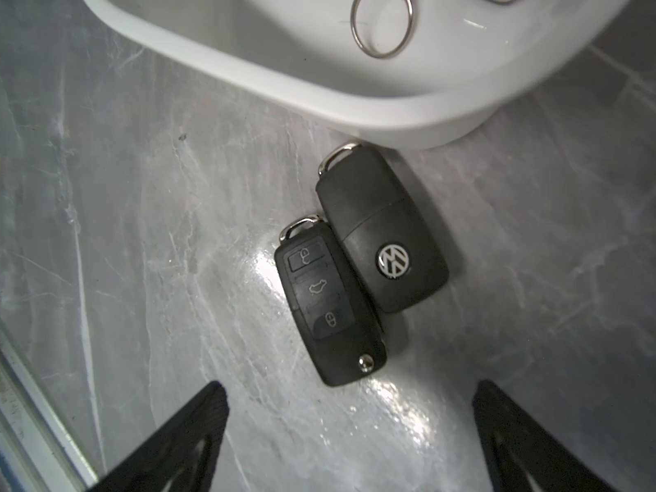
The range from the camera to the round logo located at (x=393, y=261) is 10.6cm.
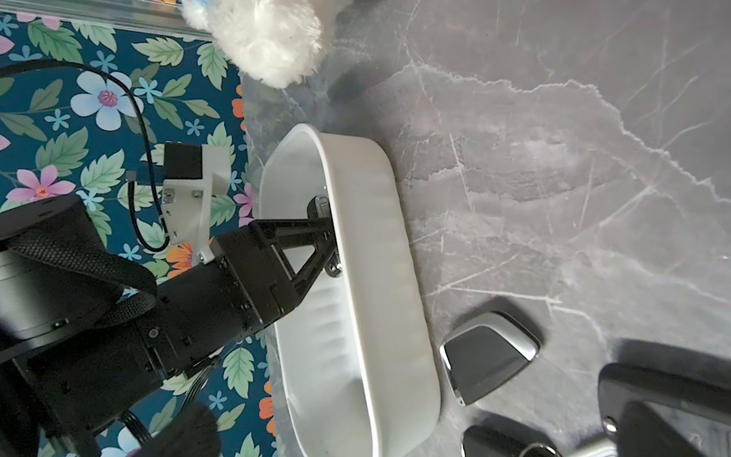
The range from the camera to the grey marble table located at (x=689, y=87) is 14.7cm.
